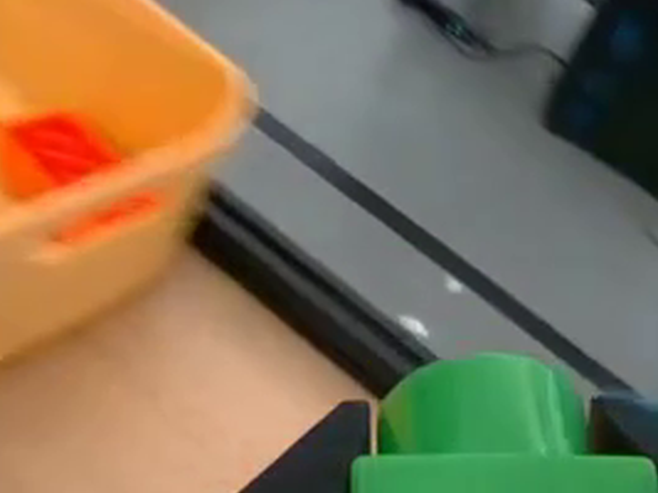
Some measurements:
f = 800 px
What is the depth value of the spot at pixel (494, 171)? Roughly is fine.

roughly 201 centimetres

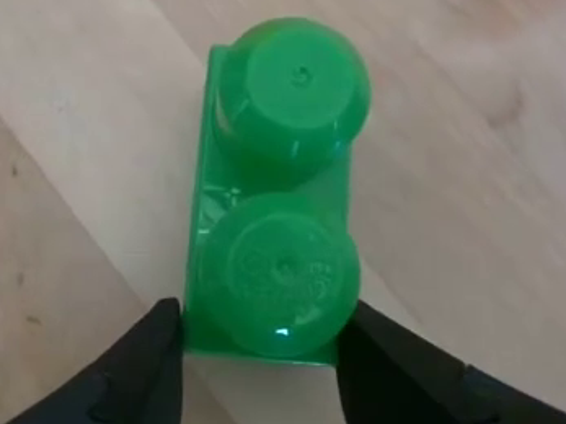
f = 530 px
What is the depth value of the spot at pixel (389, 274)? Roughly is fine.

roughly 13 centimetres

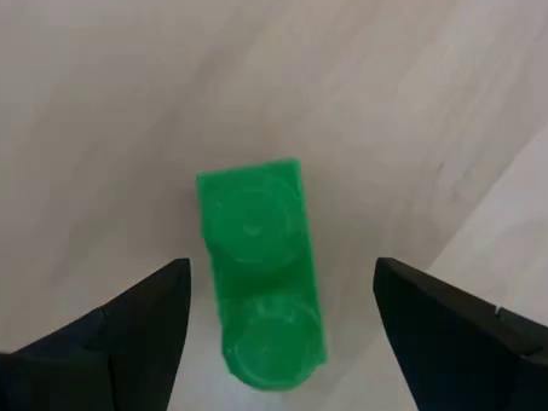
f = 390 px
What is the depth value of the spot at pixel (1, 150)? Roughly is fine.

roughly 13 centimetres

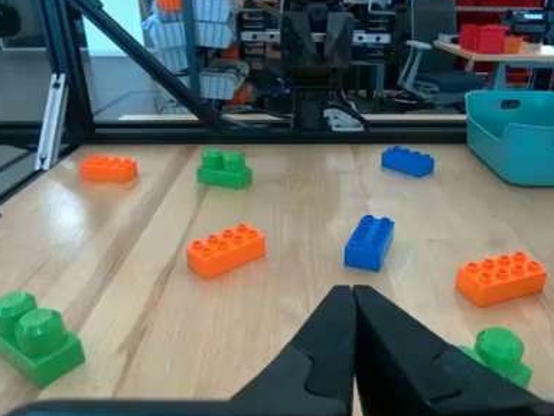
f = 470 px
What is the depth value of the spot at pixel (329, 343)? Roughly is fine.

roughly 7 centimetres

